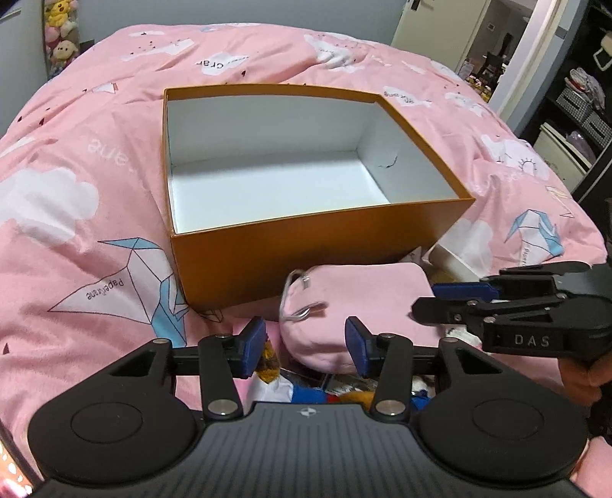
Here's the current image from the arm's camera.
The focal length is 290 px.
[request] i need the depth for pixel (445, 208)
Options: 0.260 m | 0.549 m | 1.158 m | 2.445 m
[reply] 0.260 m
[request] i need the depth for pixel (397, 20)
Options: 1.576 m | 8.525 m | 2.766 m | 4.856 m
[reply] 1.576 m
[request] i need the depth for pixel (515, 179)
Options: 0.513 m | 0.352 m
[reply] 0.352 m
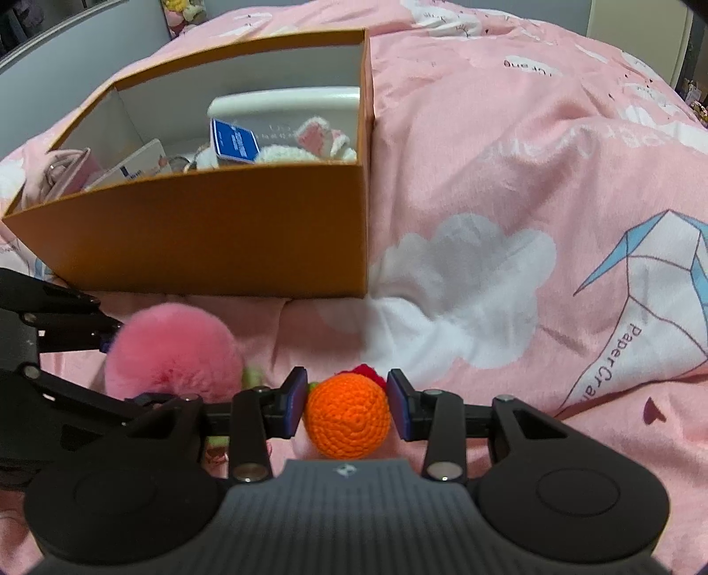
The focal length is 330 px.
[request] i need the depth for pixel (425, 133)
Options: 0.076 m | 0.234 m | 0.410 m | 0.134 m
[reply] 0.234 m
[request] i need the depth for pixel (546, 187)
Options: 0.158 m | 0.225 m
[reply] 0.158 m
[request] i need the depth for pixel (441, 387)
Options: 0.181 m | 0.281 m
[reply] 0.181 m
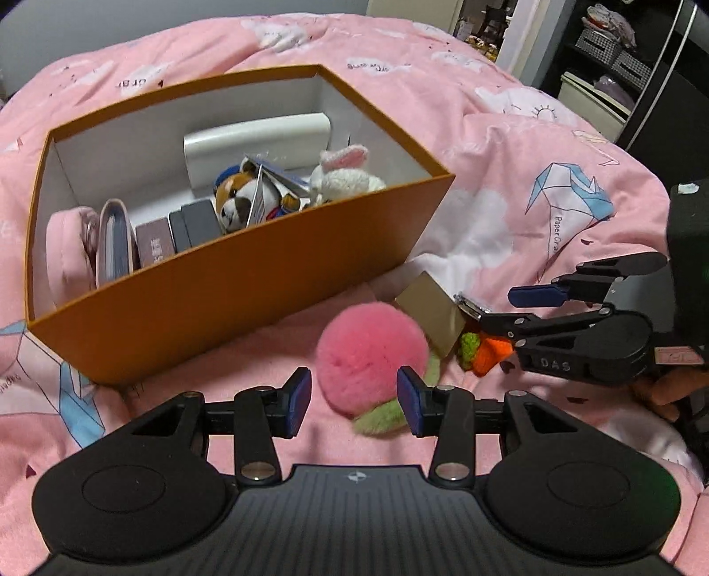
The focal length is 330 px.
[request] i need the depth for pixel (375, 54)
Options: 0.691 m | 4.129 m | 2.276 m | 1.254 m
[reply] 0.691 m
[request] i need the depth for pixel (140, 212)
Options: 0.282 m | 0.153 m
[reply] 0.282 m
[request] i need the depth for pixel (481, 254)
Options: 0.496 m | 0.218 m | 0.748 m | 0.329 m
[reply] 0.329 m
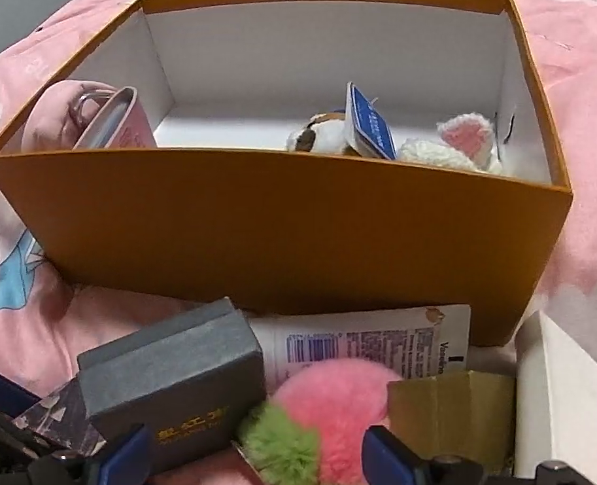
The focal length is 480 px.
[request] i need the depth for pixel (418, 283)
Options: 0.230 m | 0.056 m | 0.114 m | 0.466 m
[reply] 0.230 m
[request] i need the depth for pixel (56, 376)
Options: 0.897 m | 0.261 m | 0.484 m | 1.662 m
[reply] 0.261 m
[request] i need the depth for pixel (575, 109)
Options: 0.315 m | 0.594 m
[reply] 0.315 m
